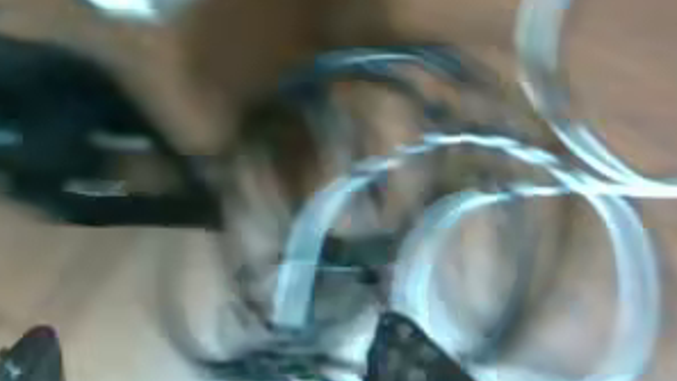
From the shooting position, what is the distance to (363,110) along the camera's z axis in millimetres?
358

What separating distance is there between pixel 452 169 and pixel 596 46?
0.247ft

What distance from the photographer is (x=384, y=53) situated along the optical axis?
1.162 ft

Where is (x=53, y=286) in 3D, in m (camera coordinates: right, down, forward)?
(-0.177, 0.061, 0.445)

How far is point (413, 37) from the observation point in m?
0.348

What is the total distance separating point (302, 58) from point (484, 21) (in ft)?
0.298

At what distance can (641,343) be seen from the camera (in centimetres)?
30.1

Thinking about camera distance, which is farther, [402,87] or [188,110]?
[188,110]

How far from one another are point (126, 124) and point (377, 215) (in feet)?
0.407

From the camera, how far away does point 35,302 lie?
1.483 ft

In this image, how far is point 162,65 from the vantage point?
1.370 ft

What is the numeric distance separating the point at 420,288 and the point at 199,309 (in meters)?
0.123

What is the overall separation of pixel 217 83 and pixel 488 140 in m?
0.149

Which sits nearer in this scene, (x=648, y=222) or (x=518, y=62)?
(x=648, y=222)

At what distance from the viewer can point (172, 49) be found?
41.4 centimetres

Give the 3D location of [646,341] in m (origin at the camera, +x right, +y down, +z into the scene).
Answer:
(0.110, 0.054, 0.301)

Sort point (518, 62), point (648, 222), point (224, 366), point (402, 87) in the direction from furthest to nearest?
point (224, 366) → point (402, 87) → point (518, 62) → point (648, 222)

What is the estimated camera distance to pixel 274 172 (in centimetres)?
37.8

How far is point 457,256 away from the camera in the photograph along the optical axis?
334mm

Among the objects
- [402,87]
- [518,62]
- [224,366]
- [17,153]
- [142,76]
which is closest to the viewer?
[17,153]

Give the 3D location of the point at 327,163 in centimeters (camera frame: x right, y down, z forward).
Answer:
(-0.7, -1.4, 36.5)

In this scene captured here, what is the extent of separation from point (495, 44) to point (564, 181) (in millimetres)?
64

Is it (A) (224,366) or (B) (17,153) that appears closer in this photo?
(B) (17,153)
